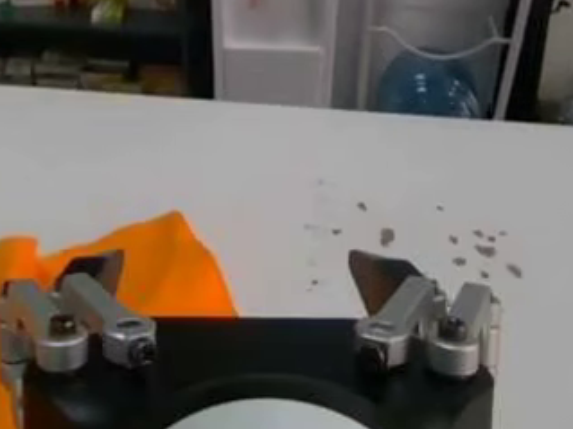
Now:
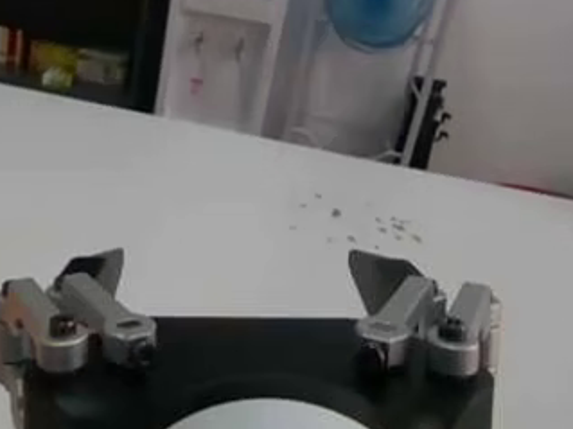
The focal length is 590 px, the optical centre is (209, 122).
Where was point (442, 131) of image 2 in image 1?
[561, 1]
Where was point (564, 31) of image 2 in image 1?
out of view
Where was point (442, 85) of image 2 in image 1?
out of view
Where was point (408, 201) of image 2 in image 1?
[503, 187]
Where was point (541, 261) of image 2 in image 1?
out of view
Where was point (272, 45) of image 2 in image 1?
out of view
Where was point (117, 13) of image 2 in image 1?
out of view
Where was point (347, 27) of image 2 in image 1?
out of view
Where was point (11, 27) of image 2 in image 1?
out of view
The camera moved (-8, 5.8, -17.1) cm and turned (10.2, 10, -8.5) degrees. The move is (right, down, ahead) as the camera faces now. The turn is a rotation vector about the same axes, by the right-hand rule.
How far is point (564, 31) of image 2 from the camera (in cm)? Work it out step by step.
Same point in image 1: out of view, so can't triangulate
Depth: about 180.3 cm
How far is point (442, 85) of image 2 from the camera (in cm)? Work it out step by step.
Same point in image 1: out of view, so can't triangulate
Depth: about 182.0 cm
